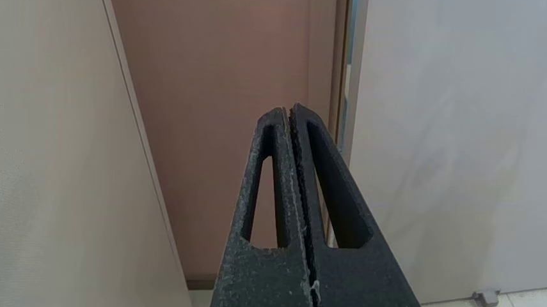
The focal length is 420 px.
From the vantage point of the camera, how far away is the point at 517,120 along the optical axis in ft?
2.376

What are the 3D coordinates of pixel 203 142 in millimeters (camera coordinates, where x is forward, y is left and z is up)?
(775, 133, 23)

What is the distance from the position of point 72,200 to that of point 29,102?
4.38 inches

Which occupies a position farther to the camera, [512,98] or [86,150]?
[512,98]

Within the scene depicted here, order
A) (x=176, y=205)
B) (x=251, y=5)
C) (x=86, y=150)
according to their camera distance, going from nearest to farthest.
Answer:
(x=86, y=150) → (x=251, y=5) → (x=176, y=205)

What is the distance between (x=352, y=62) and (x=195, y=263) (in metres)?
0.602

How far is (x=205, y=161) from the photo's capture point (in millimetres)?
804

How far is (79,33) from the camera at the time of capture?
44.5 centimetres

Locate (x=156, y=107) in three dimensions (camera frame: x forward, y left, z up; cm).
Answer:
(72.4, 20.8, 8.3)

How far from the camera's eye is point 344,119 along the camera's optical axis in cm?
70.3

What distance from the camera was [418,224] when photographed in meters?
0.851

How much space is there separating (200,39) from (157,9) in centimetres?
8.1

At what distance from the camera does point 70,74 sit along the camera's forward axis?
16.31 inches

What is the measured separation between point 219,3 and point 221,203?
41.6 centimetres

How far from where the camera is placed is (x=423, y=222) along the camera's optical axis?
84.7 centimetres

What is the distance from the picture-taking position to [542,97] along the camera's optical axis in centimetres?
70.1

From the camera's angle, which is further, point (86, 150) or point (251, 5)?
point (251, 5)

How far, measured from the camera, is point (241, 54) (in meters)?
0.681

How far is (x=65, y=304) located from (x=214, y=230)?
1.817 ft

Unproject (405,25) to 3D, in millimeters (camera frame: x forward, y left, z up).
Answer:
(614, -192, 190)

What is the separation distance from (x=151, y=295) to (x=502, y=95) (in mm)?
646

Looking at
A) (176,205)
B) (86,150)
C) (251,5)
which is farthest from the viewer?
(176,205)
